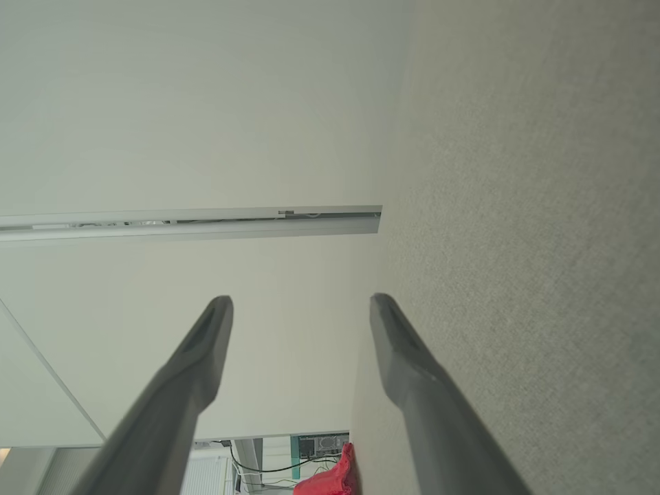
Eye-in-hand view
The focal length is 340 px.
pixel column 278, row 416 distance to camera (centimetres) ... 125.8
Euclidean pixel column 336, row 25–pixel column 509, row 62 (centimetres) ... 49.4
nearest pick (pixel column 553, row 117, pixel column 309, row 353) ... pixel column 553, row 117
